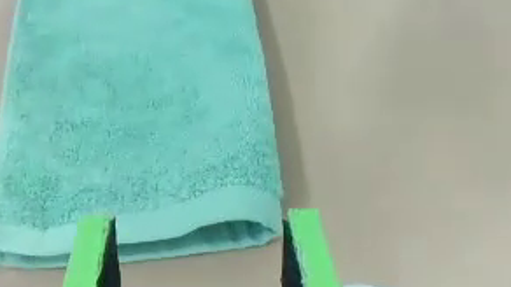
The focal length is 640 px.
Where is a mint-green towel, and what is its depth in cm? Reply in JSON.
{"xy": [135, 119], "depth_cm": 38.1}
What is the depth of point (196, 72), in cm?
39.6
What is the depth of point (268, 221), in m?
0.315
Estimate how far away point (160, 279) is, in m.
0.318
